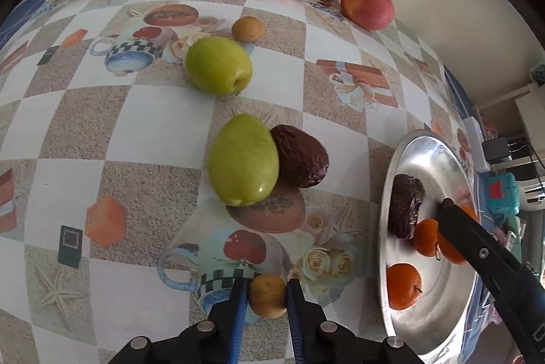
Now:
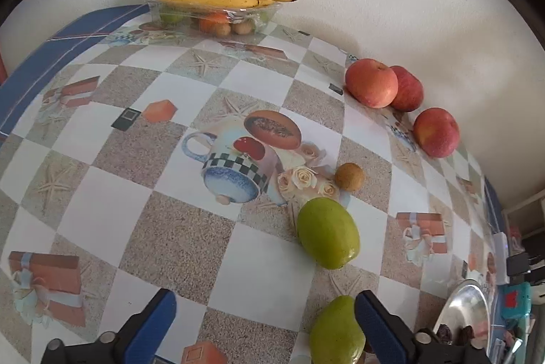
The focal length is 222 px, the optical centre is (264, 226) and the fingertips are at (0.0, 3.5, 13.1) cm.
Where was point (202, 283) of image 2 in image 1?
[101, 140]
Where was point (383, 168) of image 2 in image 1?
[294, 26]
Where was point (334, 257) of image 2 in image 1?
[221, 78]
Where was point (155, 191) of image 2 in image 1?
[68, 89]
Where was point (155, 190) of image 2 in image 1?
[68, 89]
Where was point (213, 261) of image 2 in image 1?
[111, 119]
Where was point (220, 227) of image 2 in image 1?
[118, 93]
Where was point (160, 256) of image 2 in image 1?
[68, 133]
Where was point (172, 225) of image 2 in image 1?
[79, 106]
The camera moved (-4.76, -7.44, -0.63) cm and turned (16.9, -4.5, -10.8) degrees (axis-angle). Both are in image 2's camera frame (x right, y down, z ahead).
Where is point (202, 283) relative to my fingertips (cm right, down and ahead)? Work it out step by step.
Same point in image 1: (101, 140)
Lens distortion: too large to triangulate
Estimated depth ≈ 13.4 cm
Right of the camera ≈ -3.9 cm
Down from the camera ≈ 3.6 cm
From the fingertips = (right, down, depth) - fingertips = (-3.9, 3.6, 13.4) - (0.0, 3.5, 13.1) = (-3.9, 0.1, 0.3) cm
Would closing now pinch that exact spot? maybe
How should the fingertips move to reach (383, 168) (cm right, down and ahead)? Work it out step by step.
Same point in image 1: (294, 26)
Lens distortion: noticeable, but triangulation still works here
Without the rotation = (294, 26) rotated by (-16.9, 4.5, 10.8) degrees = (331, 128)
Shift in x = 331 - 383 = -52 px
Pixels from centre = 331 - 264 = 67 px
Depth = (focal length × move right - pixels from centre × move ahead) / shift = (222 × (-4.76) - 67 × (-0.63)) / (-52) = (-1056.72 - (-42.21)) / (-52) = -1014.51 / (-52) = 19.5 cm
Right of the camera ≈ 12.0 cm
Down from the camera ≈ -5.8 cm
From the fingertips = (right, down, depth) - fingertips = (12.0, -5.8, 19.5) - (0.0, 3.5, 13.1) = (12.0, -9.3, 6.4) cm
Would closing now pinch that exact spot? no
